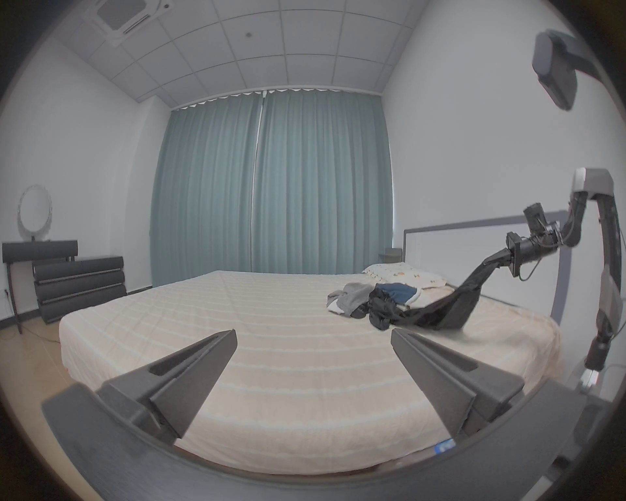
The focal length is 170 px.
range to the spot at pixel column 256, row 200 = 6.2 ft
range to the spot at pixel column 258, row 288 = 3.5 ft
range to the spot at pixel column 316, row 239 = 6.3 ft
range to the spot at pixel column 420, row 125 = 3.9 ft
